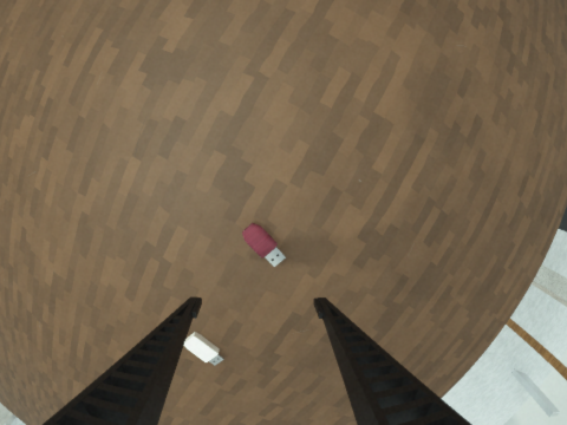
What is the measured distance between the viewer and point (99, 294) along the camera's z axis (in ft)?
0.687

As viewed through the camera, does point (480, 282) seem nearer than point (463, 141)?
No

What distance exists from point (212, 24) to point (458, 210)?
26.2 centimetres

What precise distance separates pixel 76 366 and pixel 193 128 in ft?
1.104

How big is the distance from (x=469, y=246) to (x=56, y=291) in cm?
43.3

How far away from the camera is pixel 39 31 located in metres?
0.145

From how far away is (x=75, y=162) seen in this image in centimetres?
18.1

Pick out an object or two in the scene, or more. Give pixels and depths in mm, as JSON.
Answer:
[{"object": "plug", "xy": [203, 348], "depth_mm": 217}, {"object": "USB stick", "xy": [262, 243], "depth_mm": 196}]

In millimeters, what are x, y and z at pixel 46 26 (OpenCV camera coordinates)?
(-235, -193, 145)

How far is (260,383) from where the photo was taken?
0.787ft

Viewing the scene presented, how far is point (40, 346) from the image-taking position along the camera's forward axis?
0.224 metres

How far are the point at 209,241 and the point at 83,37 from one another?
224mm

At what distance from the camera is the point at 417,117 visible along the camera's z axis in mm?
191

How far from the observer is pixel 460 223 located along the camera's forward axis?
0.700 feet

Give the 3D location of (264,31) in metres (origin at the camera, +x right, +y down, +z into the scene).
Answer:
(-0.012, -0.137, 0.170)

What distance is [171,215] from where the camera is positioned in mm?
197

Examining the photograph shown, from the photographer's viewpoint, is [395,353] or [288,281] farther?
[395,353]
